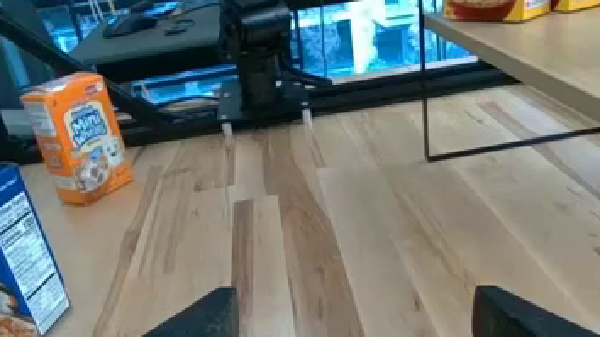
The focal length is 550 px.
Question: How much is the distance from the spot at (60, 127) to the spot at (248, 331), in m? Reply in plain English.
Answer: A string stretched from the spot at (60, 127) to the spot at (248, 331) would measure 0.321 m.

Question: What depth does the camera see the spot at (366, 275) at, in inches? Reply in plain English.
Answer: The range from the camera to the spot at (366, 275) is 15.9 in.

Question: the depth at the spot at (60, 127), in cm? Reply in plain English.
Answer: The estimated depth of the spot at (60, 127) from the camera is 56.1 cm.

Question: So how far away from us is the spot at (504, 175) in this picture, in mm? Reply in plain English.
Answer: The spot at (504, 175) appears at a camera distance of 522 mm.

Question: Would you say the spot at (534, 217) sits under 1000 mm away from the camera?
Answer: yes

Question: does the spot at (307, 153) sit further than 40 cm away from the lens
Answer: yes

